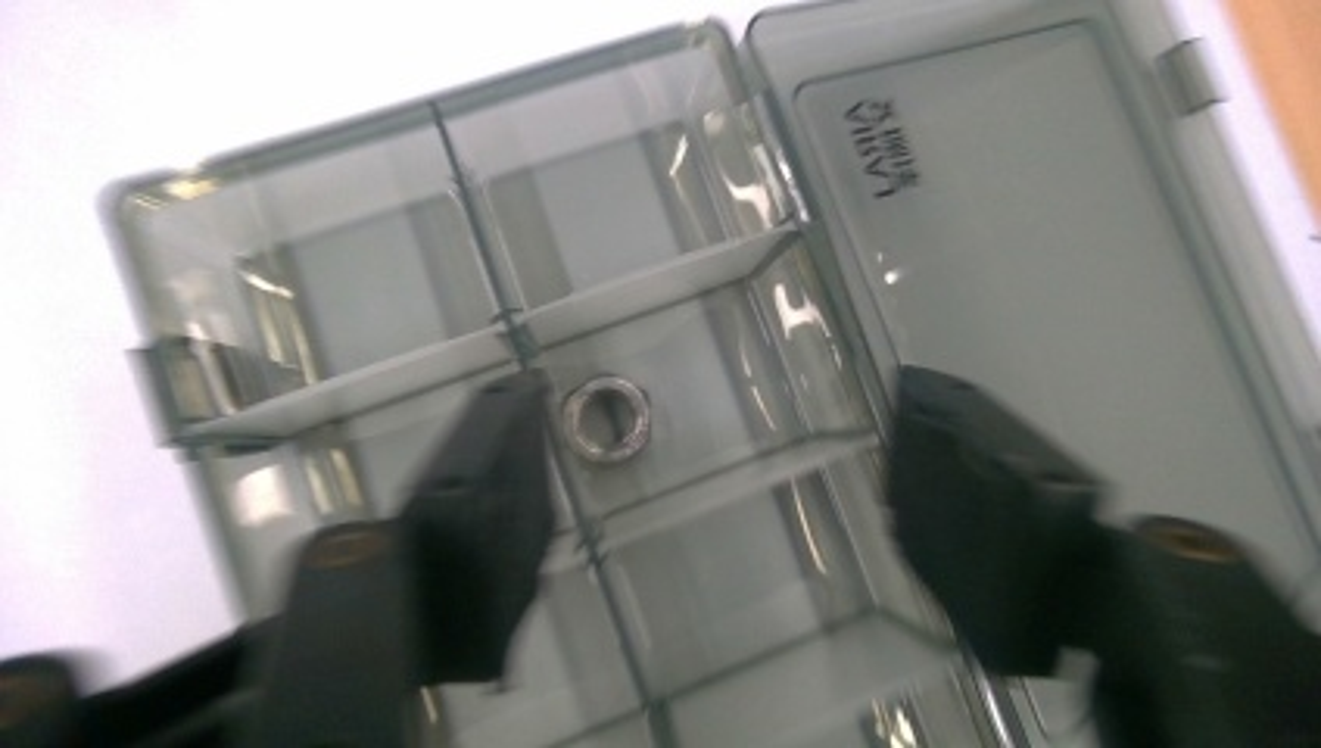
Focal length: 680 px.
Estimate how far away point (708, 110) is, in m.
0.184
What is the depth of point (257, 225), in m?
0.170
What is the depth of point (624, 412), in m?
0.172
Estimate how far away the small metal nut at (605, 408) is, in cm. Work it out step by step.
True size: about 2.1 cm
Edges: (605, 378), (605, 462)
Size in the image = 462 - 378 = 84 px
Depth = focal length * true size / size in the image = 680 * 2.1 / 84 = 17.0 cm
